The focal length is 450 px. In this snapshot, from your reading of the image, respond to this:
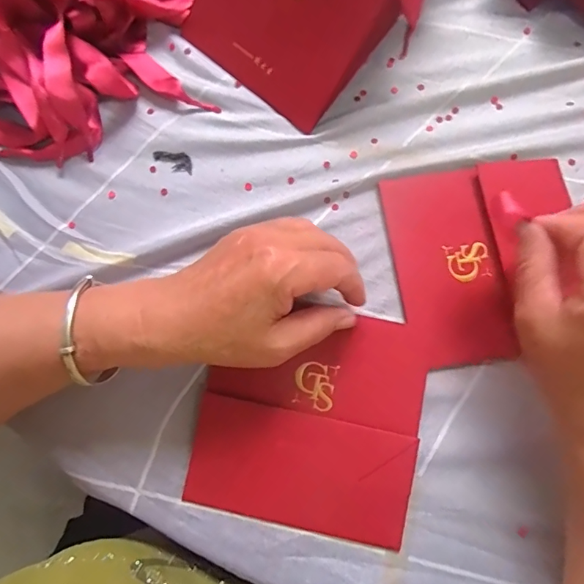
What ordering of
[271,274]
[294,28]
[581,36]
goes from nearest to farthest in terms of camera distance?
[271,274] → [294,28] → [581,36]

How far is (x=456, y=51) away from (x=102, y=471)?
0.41 m

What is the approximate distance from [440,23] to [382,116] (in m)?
0.11

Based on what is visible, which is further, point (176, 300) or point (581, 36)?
point (581, 36)

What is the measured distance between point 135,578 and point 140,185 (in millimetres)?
262

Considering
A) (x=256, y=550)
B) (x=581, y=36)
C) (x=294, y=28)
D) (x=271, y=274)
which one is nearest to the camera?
(x=271, y=274)

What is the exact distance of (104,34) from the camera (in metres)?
0.35

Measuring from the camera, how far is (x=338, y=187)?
338mm

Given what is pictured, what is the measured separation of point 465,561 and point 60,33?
17.52 inches

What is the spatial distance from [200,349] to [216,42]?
26.0cm

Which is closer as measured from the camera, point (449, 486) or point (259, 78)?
point (449, 486)

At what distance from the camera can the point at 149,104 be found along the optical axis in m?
0.36

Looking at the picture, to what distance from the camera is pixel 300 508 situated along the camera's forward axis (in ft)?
0.93

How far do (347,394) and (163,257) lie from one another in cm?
15.8

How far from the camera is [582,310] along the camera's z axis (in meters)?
0.21

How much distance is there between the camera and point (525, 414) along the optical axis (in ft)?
0.98

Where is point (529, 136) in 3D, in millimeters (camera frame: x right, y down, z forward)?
(184, -120, 353)

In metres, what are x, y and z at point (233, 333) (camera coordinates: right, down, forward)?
(-0.031, 0.022, 0.236)

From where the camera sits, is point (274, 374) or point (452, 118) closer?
point (274, 374)

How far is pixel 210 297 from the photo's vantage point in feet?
0.77

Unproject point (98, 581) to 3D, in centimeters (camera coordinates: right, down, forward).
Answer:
(-10.8, 16.2, 25.2)

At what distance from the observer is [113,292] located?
0.831 feet

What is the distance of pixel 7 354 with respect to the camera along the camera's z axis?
24.3 centimetres
